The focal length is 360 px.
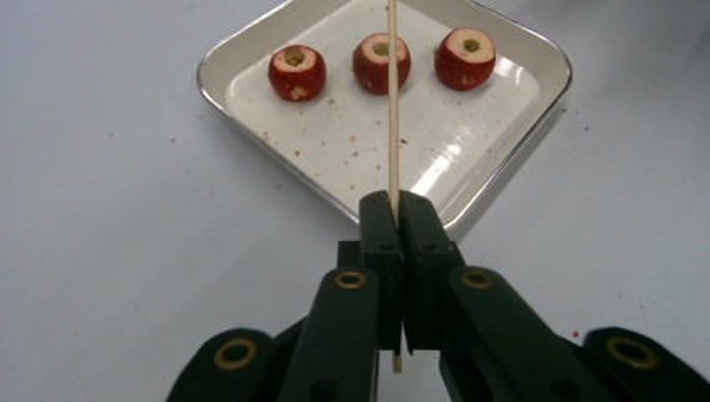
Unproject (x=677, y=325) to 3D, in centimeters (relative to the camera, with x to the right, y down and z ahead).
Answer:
(12.5, 4.8, 13.9)

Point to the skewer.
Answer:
(391, 101)

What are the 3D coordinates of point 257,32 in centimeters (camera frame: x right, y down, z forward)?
(-5.3, -9.2, 19.7)

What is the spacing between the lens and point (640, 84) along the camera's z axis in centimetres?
20.4

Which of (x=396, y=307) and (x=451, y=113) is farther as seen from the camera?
(x=451, y=113)

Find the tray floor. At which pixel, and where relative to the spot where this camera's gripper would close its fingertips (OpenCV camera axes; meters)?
(360,143), offset (-0.007, -0.034, 0.064)

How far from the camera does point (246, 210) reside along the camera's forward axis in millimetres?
161

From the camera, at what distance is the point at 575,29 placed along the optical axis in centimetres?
22.7

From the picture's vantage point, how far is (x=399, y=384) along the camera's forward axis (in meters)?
0.128

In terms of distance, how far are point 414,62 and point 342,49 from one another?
0.139 ft

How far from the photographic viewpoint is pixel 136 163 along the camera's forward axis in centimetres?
17.3

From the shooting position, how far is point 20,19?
0.732ft

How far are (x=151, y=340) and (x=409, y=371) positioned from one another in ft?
0.314

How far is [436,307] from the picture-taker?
74 mm

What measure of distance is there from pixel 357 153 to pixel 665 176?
14.9cm

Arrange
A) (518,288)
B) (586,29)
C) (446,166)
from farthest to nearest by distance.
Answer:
(586,29)
(446,166)
(518,288)

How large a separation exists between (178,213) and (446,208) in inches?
4.67

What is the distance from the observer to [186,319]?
13.8 cm

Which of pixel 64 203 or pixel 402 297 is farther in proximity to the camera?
pixel 64 203
